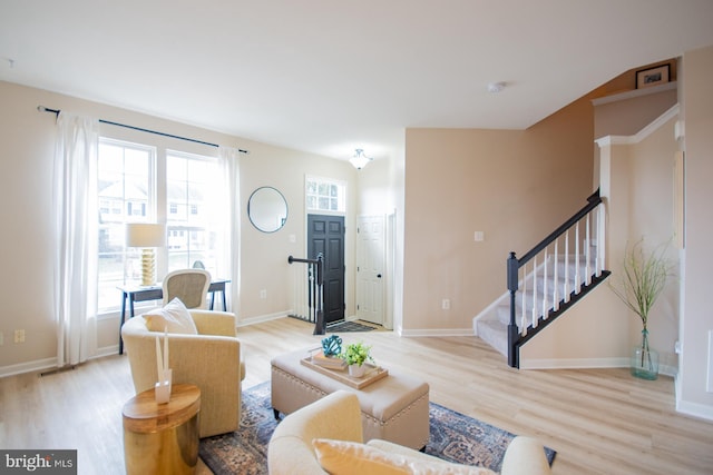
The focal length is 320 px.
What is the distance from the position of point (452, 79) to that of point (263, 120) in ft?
7.42

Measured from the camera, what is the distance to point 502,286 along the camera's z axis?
14.2ft

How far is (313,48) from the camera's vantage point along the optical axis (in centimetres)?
246

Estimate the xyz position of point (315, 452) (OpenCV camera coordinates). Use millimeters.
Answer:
(-122, 645, 973)

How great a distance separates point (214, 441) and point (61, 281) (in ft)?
8.01

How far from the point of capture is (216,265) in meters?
4.38

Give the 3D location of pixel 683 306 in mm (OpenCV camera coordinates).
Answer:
(2518, 532, 2498)

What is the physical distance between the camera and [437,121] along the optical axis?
4086mm

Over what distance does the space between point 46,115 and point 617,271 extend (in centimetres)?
587

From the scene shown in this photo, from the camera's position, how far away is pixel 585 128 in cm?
449

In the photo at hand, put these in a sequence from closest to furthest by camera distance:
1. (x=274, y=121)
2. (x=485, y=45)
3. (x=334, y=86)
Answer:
(x=485, y=45), (x=334, y=86), (x=274, y=121)

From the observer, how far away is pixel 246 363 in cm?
329

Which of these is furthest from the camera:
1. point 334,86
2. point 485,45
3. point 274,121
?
point 274,121

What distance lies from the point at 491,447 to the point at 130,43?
374 cm

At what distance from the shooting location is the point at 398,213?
4.75m

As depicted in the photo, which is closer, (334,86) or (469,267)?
(334,86)

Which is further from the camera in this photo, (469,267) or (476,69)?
(469,267)

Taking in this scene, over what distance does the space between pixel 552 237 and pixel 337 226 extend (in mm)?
3588

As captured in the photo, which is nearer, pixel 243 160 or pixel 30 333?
pixel 30 333

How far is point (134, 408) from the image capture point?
1.66m

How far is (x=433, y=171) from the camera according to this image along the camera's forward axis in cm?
435

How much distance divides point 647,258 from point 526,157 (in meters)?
1.86

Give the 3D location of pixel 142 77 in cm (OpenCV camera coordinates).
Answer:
(-192, -144, 290)
